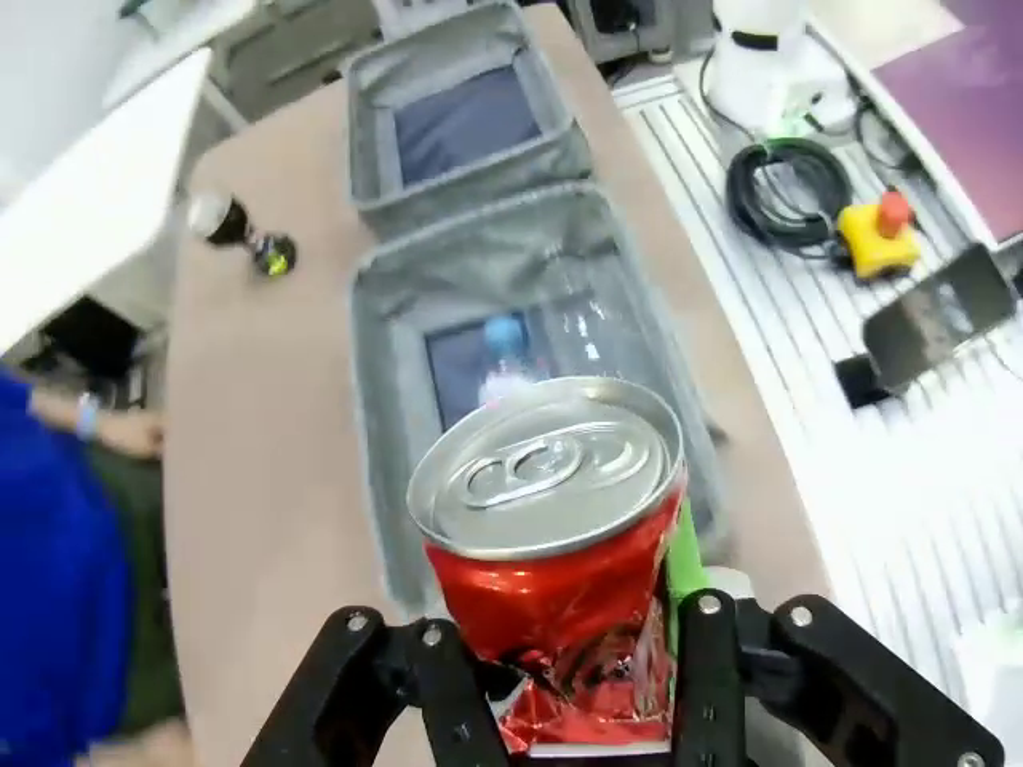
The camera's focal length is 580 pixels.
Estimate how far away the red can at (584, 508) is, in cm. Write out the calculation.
Actual span ≈ 4.8 cm
Edge pixels: (435, 567), (682, 470)
Span in the image = √((682 − 435)² + (567 − 470)²) = 265 px
Distance = focal length × actual span ÷ span in the image = 580 × 4.8 ÷ 265 = 10.5 cm
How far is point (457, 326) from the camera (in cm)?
50.9
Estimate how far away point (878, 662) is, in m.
0.076
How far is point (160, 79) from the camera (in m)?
1.001
